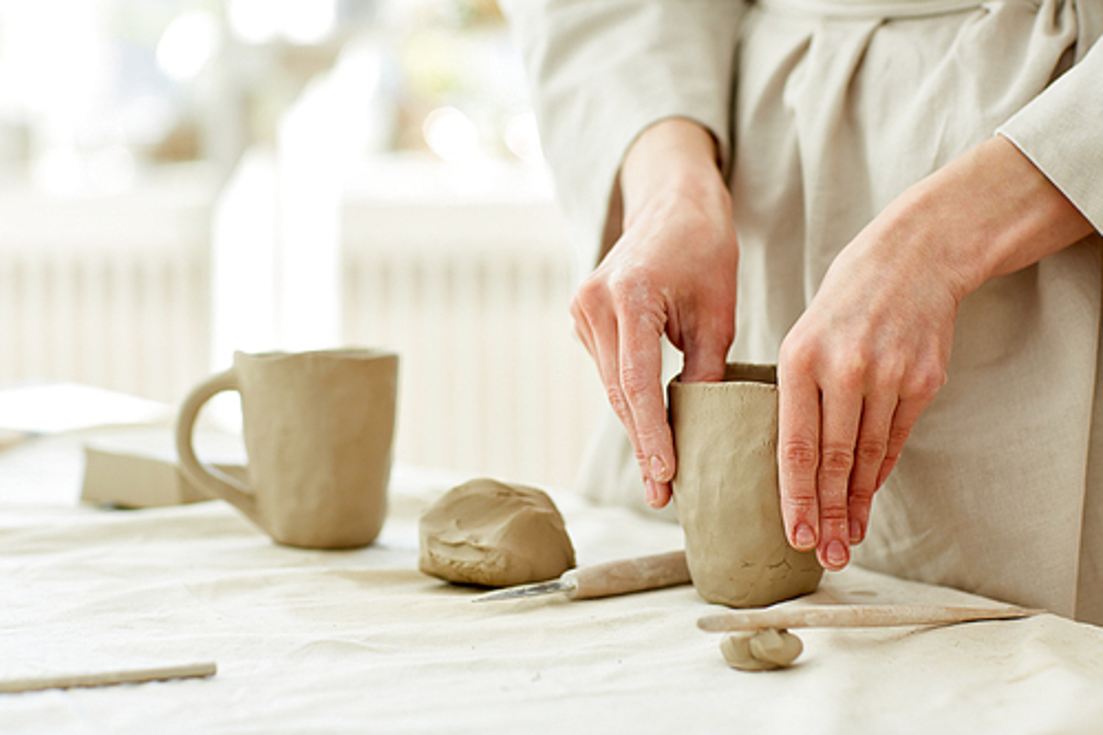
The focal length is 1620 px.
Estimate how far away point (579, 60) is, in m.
1.118
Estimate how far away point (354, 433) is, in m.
0.949
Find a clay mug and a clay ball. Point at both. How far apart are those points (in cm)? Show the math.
Clay mug: at (735, 491), depth ≈ 80.3 cm
Clay ball: at (495, 535), depth ≈ 86.2 cm
Offset across the image ≈ 12.5 cm
Depth offset = 86.2 - 80.3 = 5.9 cm
Distance = √(offset across the image² + depth offset²) = √(12.5² + 5.9²) = 13.8 cm
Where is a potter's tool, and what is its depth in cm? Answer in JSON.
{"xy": [857, 614], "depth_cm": 75.7}
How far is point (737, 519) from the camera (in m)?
0.808
